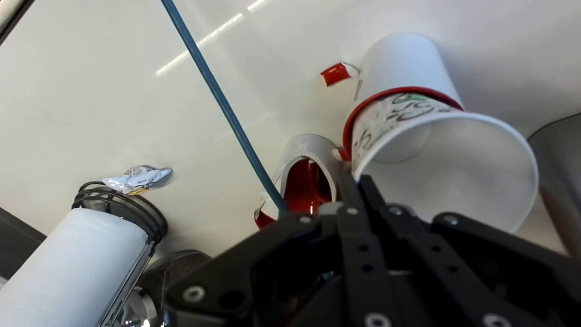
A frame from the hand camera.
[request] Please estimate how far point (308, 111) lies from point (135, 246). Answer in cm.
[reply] 38.5
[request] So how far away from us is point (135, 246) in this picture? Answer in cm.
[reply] 55.6
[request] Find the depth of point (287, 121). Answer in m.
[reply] 0.396
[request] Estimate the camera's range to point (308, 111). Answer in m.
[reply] 0.380
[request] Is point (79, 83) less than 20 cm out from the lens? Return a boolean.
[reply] false
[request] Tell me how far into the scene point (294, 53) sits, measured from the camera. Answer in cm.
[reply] 33.4
